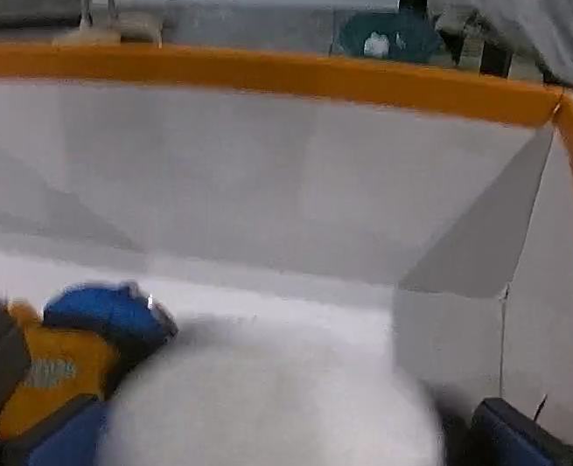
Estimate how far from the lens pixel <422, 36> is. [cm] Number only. 165
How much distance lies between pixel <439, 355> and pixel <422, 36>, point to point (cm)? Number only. 154
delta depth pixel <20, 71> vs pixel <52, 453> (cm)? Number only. 14
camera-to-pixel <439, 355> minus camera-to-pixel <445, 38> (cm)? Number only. -53
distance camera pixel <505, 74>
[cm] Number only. 85
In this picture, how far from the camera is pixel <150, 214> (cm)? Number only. 28
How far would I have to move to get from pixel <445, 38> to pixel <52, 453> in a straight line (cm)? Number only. 78
